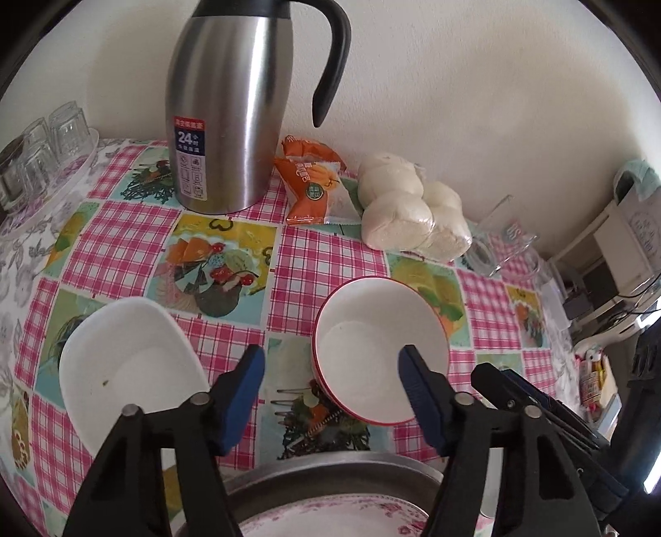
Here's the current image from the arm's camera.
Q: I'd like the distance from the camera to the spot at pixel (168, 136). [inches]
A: ~7.1 inches
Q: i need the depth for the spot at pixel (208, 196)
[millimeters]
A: ~234 millimeters
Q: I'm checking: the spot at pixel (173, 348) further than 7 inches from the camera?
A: no
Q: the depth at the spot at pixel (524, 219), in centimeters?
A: ~29.7 centimeters
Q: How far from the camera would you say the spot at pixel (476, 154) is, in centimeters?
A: ~34.1 centimeters
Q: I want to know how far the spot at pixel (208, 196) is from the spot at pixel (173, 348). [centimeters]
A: ~16.8 centimeters
